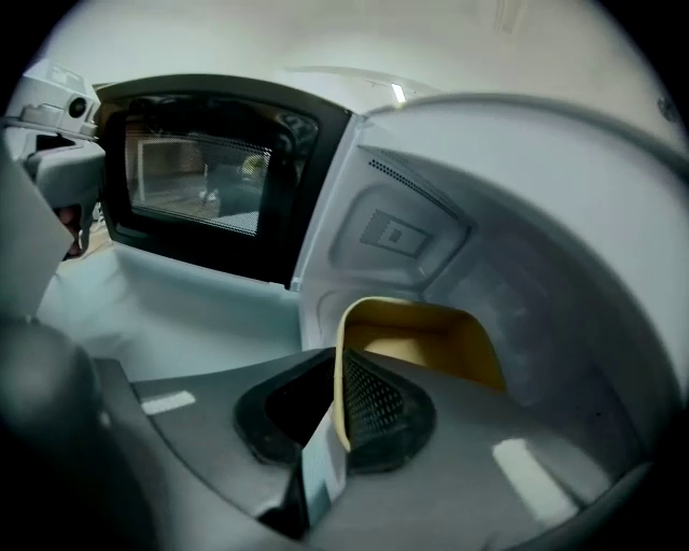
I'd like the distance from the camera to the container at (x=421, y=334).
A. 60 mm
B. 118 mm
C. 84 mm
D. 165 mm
D.

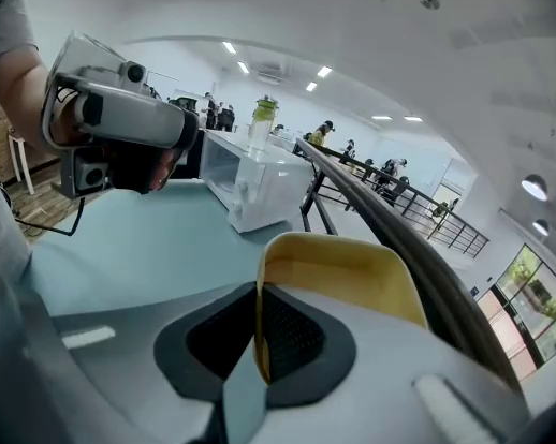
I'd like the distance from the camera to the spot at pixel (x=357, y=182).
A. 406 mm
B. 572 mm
B.

